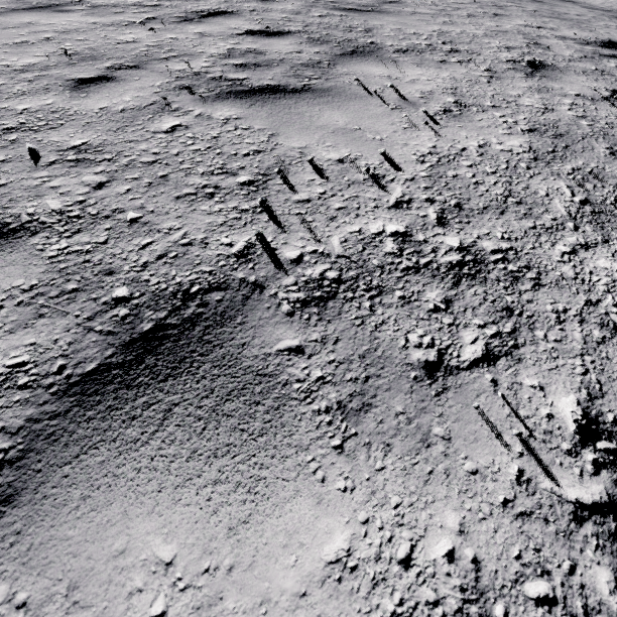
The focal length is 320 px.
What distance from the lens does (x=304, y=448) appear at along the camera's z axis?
963mm

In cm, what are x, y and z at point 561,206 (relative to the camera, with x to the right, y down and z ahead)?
(147, -59, 187)

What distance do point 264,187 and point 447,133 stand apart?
1.53 m

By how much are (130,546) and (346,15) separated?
21.5ft

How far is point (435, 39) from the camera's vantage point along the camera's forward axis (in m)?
4.39

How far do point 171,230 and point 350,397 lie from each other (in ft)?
3.76

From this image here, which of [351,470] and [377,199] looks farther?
[377,199]

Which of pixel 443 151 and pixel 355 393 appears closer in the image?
pixel 355 393

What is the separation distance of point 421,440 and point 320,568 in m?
0.45

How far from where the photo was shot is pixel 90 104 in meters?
2.37

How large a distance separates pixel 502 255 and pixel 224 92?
97.7 inches

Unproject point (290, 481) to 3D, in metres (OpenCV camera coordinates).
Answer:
(-0.05, 0.49, 0.90)

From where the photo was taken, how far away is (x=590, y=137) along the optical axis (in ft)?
8.31

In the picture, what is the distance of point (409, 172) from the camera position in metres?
2.01

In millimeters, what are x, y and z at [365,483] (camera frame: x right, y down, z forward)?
(162, 498, 910)

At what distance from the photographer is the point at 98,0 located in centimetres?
465

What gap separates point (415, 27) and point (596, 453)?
19.5 feet

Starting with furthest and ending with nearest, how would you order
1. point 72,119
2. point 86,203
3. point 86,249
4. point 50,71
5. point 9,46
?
1. point 9,46
2. point 50,71
3. point 72,119
4. point 86,203
5. point 86,249

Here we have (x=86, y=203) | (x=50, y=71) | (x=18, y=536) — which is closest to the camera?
(x=18, y=536)

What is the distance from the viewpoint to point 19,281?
51.5 inches

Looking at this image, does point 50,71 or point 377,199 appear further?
point 50,71

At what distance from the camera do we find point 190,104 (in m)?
2.47

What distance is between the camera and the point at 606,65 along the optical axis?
4319mm
